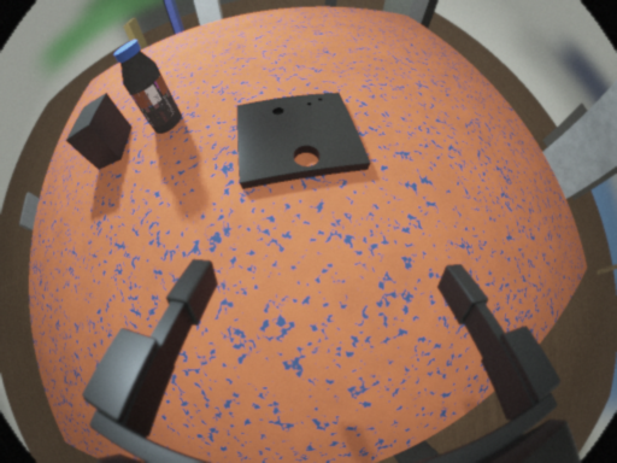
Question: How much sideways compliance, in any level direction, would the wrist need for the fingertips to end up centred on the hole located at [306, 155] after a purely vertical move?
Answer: ~12.9 centimeters

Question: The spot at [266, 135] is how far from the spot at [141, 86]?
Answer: ~16.6 centimeters

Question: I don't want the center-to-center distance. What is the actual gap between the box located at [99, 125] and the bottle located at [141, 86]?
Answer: ~5.2 centimeters

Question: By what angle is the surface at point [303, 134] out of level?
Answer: ~0°

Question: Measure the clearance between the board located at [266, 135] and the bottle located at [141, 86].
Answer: ~8.8 centimeters

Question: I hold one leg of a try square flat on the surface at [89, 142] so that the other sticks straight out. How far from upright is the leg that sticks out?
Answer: ~90°

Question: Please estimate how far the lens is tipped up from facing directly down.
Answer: ~18°

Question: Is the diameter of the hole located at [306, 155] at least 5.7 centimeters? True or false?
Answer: false

